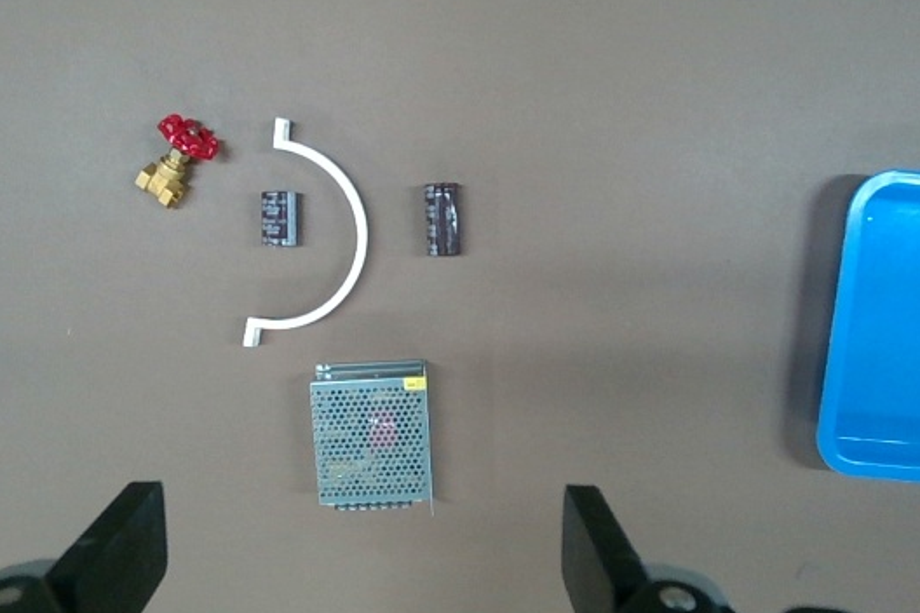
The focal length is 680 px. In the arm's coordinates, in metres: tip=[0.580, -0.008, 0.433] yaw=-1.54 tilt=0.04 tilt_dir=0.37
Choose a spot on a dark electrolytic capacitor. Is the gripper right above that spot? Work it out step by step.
Dark electrolytic capacitor: at (441, 197)
Spot straight below the gripper: (401, 309)
Gap right in the picture ≈ 0.036 m
Gap up in the picture ≈ 0.098 m
Picture right, in the arm's axes = (cos(yaw), sin(yaw)) = (cos(-1.54), sin(-1.54)) = (0.031, -1.000)
Picture up, in the arm's axes = (-sin(yaw), cos(yaw)) = (1.000, 0.031)
Move = gap right × picture right + gap up × picture up = 0.036 × (0.031, -1.000) + 0.098 × (1.000, 0.031) = (0.099, -0.033) m
Target = tip + move = (0.580, -0.008) + (0.099, -0.033) = (0.679, -0.041) m
Length of the move = √(0.099² + (-0.033)²) = 0.104 m
Lined up (within 0.02 m)? 0.104 ≥ 0.02, so no
